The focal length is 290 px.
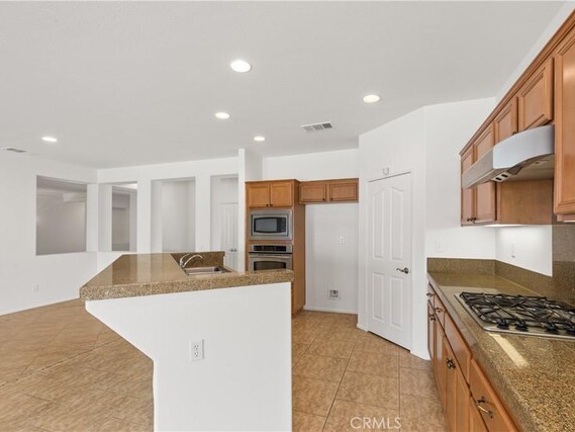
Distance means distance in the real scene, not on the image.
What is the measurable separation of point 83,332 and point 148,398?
89.4 inches

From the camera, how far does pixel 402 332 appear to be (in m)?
3.27

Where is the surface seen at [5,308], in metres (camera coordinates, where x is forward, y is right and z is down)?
(4.92, -4.56, 1.49)

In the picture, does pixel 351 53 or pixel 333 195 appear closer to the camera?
pixel 351 53

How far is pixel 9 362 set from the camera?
3.20m

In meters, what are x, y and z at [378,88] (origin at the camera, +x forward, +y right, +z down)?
(2.67, 0.84, -1.18)

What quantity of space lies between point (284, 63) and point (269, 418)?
245cm

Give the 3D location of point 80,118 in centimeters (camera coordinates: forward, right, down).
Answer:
(351, -241, -113)

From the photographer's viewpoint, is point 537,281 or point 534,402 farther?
point 537,281

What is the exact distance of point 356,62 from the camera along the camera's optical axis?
7.38 feet

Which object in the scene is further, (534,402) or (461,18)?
(461,18)

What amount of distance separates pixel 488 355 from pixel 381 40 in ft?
6.39

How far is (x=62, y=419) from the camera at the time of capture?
2.24m

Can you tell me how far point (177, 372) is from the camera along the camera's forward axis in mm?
1535

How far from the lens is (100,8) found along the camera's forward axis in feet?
5.60

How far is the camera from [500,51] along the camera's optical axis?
2076mm

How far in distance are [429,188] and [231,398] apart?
2.58m

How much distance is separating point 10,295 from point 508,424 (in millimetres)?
6673

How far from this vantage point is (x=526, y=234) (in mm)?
2167

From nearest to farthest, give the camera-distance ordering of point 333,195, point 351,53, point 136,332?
1. point 136,332
2. point 351,53
3. point 333,195

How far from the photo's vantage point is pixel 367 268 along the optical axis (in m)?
3.85

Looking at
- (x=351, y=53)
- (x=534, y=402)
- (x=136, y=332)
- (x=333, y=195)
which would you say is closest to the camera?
(x=534, y=402)

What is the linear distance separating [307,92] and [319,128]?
3.45 ft
